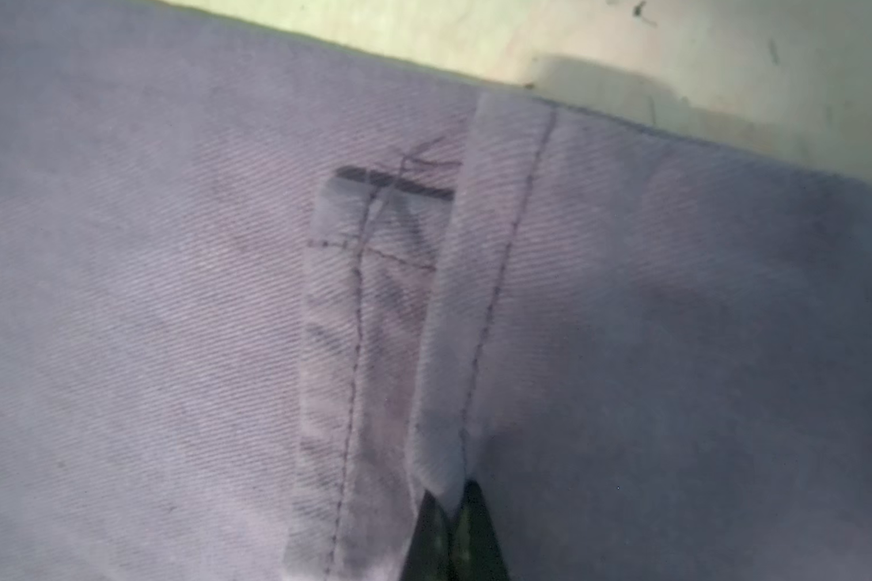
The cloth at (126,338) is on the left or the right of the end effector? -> left
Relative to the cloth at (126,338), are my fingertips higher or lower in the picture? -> lower
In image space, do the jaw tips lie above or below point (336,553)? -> above
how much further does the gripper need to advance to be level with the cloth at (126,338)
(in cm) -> 2.4
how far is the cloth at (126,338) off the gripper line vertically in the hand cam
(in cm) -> up: 2.8
